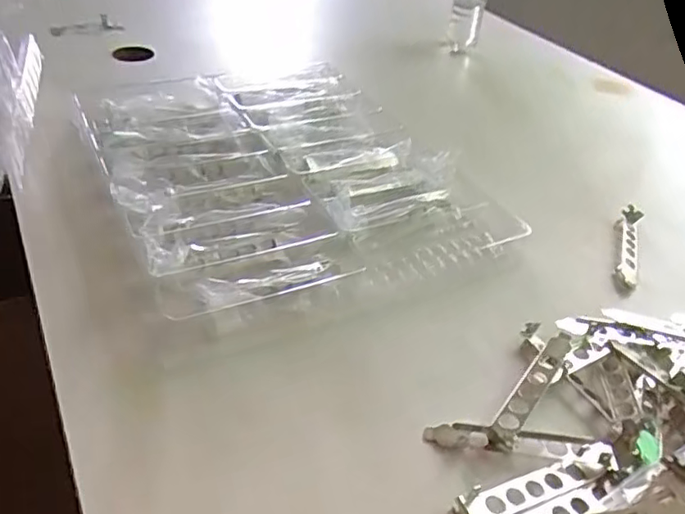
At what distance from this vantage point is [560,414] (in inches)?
16.89

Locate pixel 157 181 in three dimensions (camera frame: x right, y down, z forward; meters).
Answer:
(-0.170, -0.070, 0.551)

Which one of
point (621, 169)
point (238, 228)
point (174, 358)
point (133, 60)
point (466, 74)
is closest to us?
point (174, 358)

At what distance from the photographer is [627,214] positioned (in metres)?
0.602

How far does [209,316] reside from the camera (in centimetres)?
43.3

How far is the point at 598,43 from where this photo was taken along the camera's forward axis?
43.52 inches

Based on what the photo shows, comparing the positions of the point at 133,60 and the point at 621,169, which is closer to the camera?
the point at 621,169

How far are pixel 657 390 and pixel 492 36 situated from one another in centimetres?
66.5

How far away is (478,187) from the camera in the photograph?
0.616 meters

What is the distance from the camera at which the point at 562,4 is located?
40.26 inches

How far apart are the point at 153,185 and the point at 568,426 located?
0.399m

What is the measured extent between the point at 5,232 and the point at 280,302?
1.020ft

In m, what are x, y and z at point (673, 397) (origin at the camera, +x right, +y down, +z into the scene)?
(0.234, 0.099, 0.422)

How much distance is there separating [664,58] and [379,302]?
97.6cm

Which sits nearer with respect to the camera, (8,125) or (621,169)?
(8,125)

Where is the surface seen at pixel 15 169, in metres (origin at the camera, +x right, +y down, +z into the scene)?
(-0.333, -0.089, 0.610)

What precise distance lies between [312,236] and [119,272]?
16.9 cm

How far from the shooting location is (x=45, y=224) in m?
0.596

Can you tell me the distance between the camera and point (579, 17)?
41.63 inches

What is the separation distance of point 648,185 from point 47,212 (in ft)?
2.163

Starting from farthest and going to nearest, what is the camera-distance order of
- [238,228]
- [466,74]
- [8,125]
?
[466,74] > [8,125] > [238,228]

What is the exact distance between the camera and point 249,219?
519 mm
